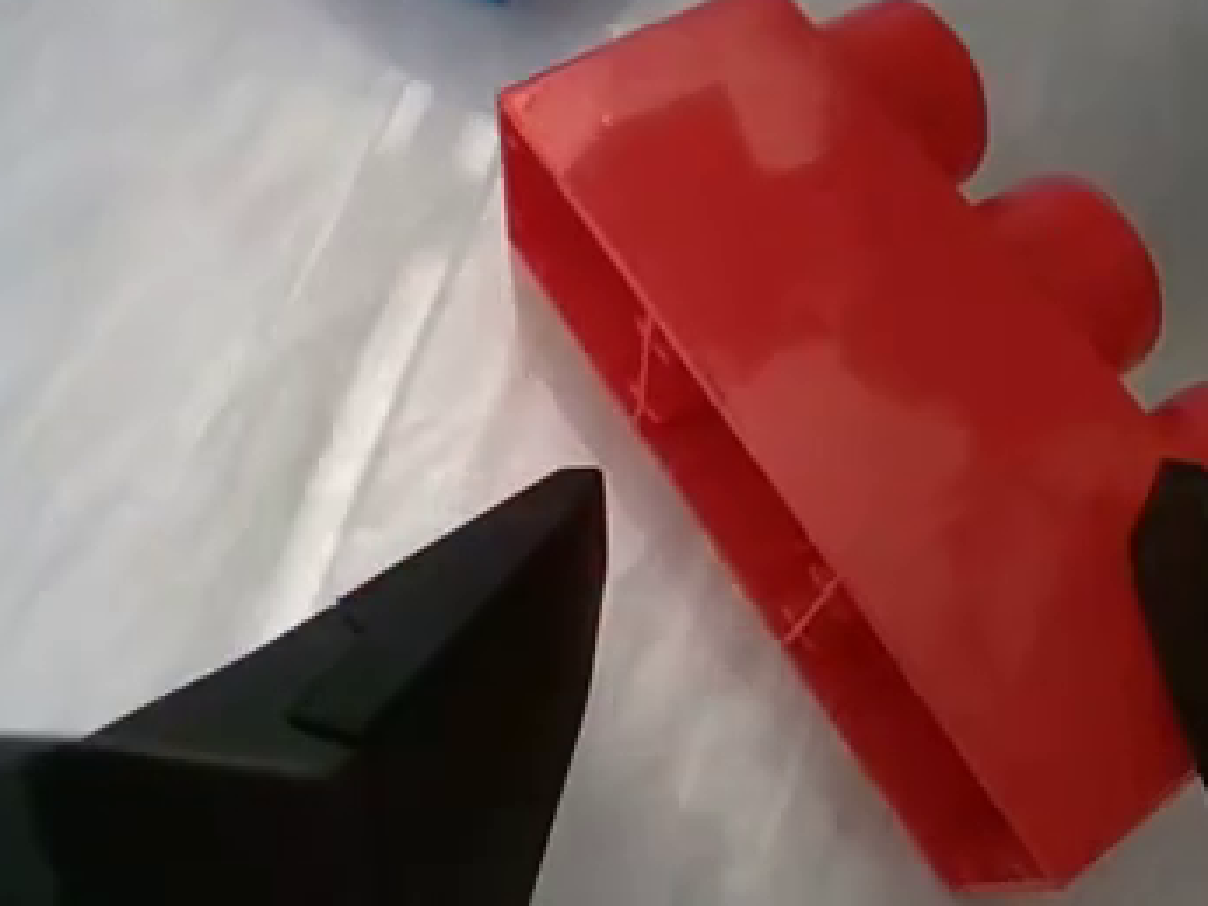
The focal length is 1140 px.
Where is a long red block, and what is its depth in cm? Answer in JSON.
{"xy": [859, 337], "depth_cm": 12.2}
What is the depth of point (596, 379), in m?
0.15
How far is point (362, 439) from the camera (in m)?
0.14
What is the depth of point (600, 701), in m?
0.13
